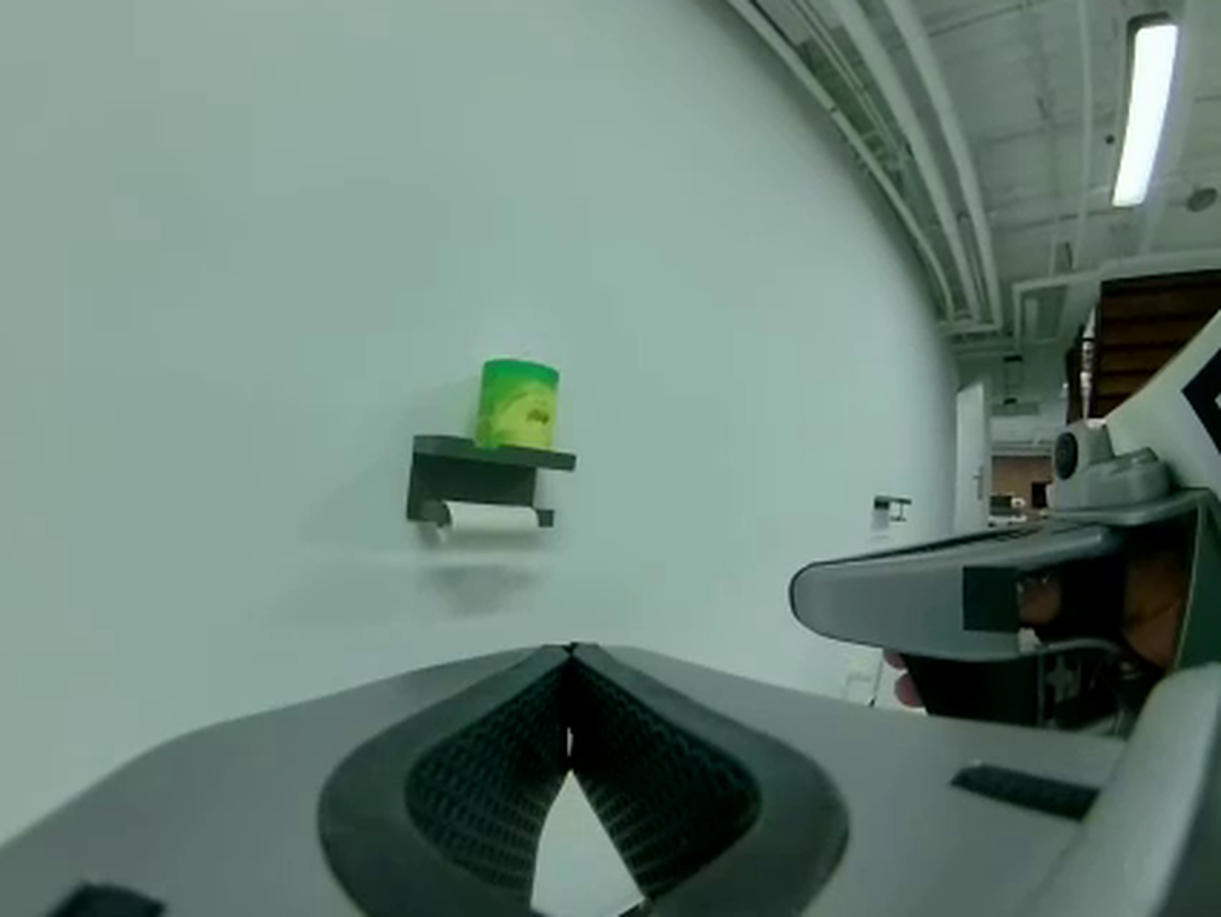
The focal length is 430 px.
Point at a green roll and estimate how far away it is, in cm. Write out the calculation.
Location: (520, 391)
Edge pixels: (512, 445), (520, 362)
Size in pixels = √((520 - 512)² + (445 - 362)²) = 83 px
Real size ≈ 9.2 cm
Depth = focal length × real size / size in pixels = 430 × 9.2 / 83 = 47.7 cm
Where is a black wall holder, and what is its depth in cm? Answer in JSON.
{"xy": [468, 477], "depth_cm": 52.0}
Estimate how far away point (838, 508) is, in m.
1.250
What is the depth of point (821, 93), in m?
1.210
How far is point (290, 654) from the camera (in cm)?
38.3
